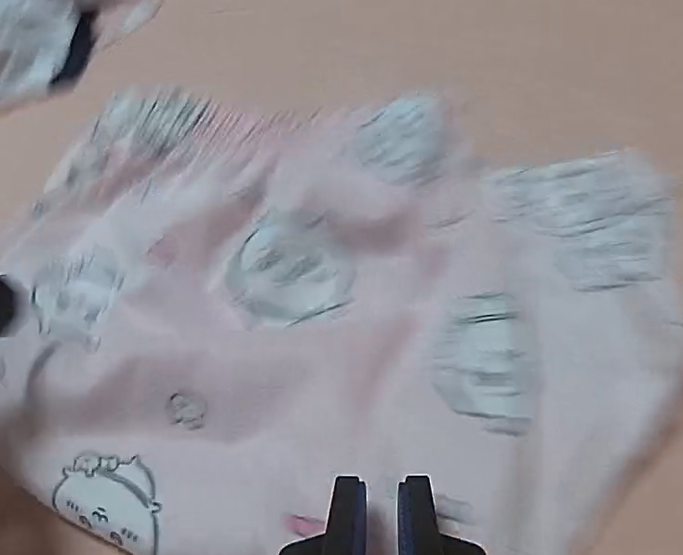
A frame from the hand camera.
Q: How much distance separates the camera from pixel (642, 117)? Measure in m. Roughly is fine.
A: approx. 0.29 meters
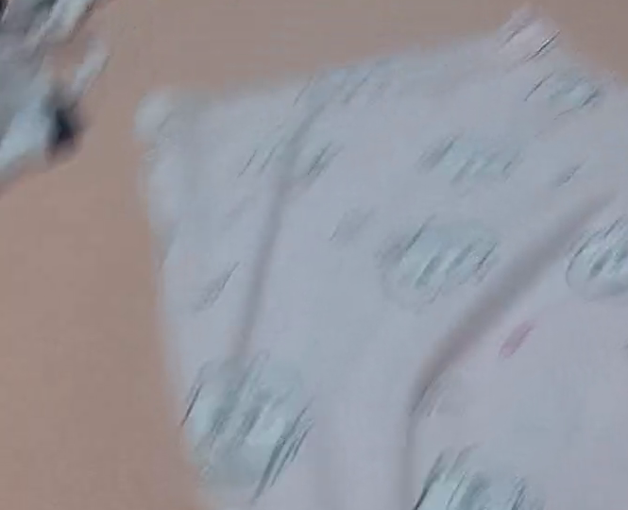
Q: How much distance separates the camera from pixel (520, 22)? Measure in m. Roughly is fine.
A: approx. 0.42 meters
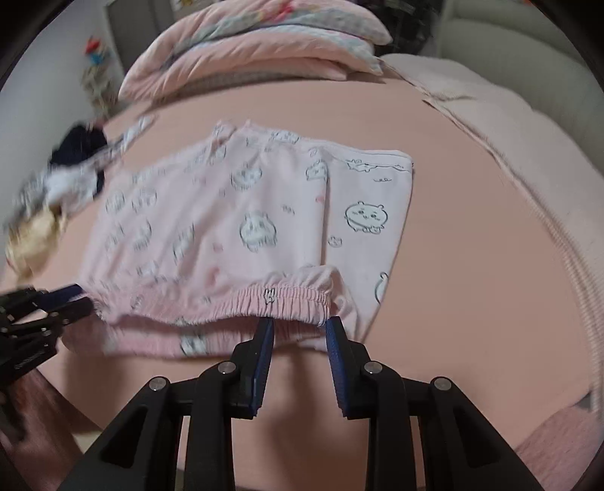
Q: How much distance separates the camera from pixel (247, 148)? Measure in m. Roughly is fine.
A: approx. 0.29 meters
